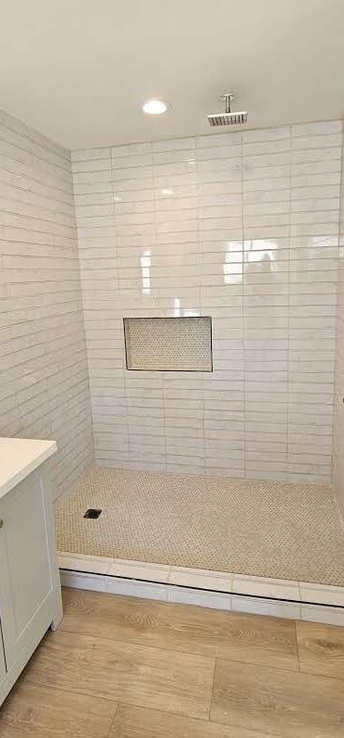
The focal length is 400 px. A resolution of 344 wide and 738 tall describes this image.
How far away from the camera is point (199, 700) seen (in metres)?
1.52

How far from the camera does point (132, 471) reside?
3.12 meters

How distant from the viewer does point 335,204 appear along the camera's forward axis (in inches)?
92.4

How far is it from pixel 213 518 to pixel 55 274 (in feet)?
5.87

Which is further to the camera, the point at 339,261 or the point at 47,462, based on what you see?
the point at 339,261

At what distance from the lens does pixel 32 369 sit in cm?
234

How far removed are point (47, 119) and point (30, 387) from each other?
148 centimetres

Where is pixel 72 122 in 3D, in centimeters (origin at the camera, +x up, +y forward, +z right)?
(139, 217, -56)

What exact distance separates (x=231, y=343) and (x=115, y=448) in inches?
48.0

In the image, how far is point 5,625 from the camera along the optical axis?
147cm

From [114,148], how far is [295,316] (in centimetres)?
163

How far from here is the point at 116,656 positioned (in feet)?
5.59

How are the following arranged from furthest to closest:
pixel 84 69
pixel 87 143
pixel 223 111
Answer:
pixel 87 143 → pixel 223 111 → pixel 84 69

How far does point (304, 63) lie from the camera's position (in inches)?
62.4

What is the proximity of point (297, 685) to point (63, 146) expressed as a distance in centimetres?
303

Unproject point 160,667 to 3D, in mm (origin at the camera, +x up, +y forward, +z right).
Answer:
(-1137, 1655, -43)

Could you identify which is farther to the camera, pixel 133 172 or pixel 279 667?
pixel 133 172

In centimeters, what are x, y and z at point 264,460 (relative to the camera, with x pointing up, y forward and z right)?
(-63, 287, 64)

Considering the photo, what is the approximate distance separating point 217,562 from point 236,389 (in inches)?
42.9

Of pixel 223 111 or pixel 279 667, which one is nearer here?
pixel 279 667

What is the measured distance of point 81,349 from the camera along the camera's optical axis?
2.92m

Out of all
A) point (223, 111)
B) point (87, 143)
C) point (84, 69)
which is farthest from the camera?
point (87, 143)

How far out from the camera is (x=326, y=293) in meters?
2.48
